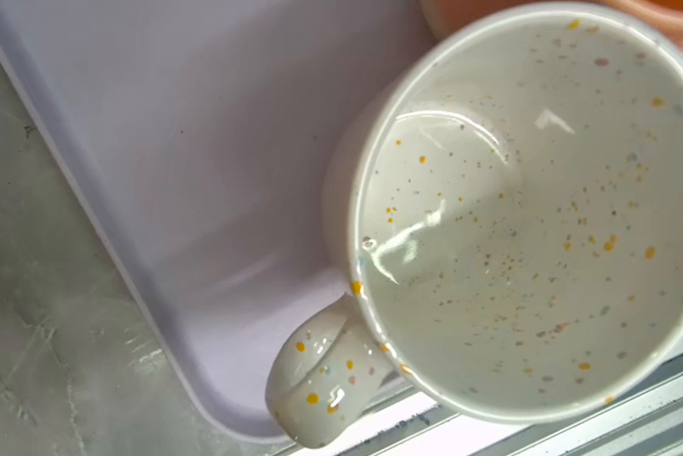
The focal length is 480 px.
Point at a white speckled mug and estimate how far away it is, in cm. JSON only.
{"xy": [526, 198], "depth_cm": 18.9}
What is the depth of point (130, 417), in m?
0.21
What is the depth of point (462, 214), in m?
0.20
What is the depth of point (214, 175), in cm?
19.5
